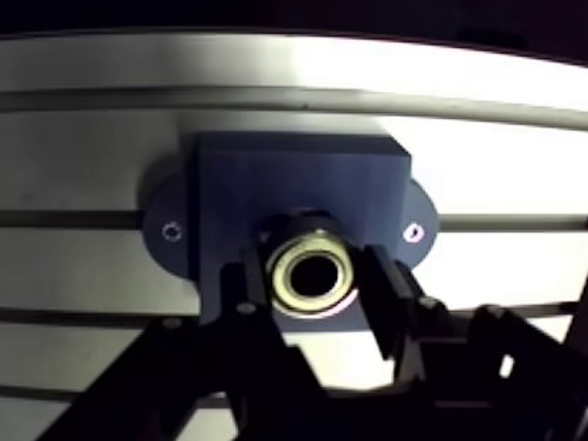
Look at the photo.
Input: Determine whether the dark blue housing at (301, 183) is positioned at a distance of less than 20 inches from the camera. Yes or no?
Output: Yes.
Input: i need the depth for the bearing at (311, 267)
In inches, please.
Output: 7.2 inches.
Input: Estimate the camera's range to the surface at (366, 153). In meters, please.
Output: 0.187 meters.
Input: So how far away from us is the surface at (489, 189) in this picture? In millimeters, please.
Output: 227 millimeters.
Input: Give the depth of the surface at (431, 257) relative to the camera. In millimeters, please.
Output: 237 millimeters.
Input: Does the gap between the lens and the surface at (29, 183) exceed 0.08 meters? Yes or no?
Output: Yes.
